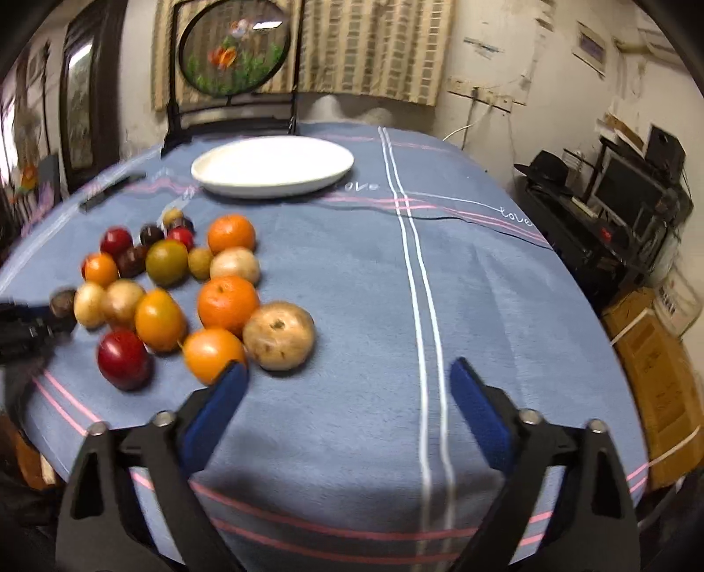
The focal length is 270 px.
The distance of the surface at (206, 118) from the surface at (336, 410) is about one hundred fifty-one centimetres.
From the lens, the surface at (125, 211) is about thirty centimetres away.
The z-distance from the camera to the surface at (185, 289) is twenty centimetres.
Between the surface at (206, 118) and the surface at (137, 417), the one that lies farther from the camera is the surface at (206, 118).
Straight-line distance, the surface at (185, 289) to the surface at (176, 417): seventeen centimetres.
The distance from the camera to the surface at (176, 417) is six centimetres.
